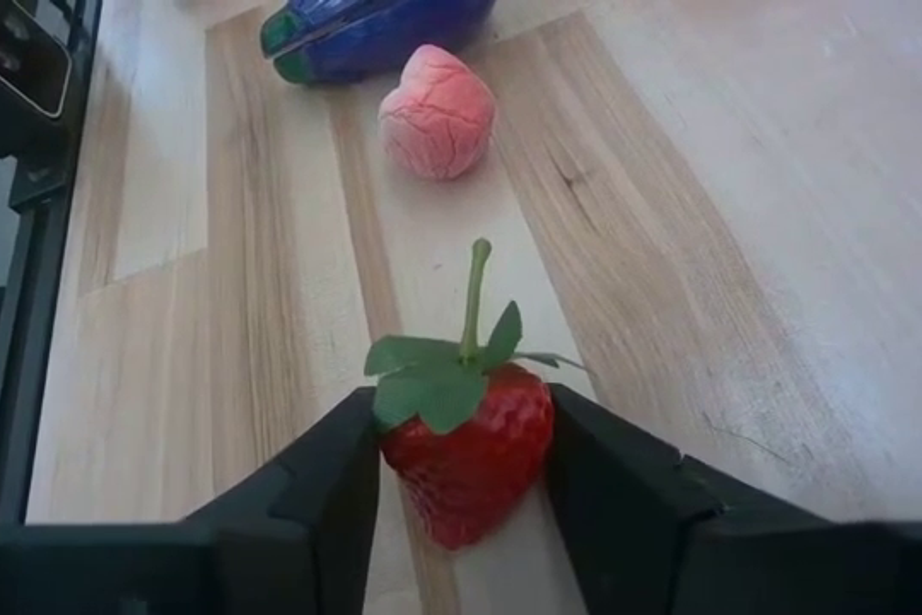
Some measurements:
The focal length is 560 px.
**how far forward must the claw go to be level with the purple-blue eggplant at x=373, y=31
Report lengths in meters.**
It's 0.079 m.

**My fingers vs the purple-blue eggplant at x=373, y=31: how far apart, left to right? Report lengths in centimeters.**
For the purple-blue eggplant at x=373, y=31: 2.0 cm to the left.

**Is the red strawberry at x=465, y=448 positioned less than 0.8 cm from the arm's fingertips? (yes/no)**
no

